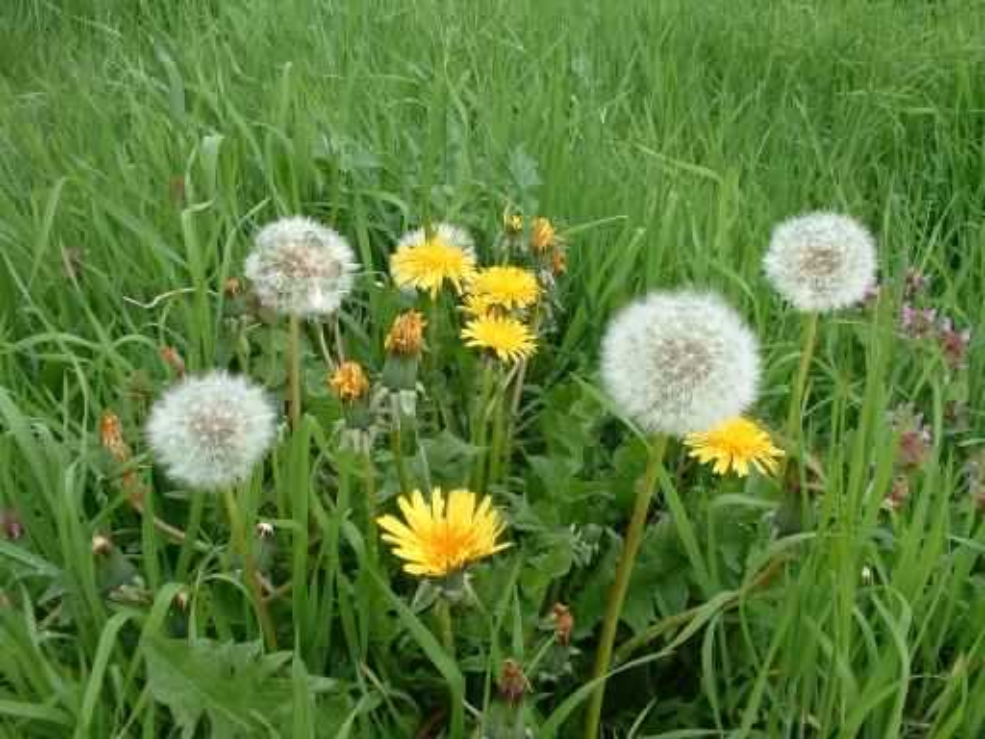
<question>Not the length, the width: how wide is the white fluffy sphere near column 680, row 362 in centimeters? Round it.</question>
<answer>About 5 centimeters.</answer>
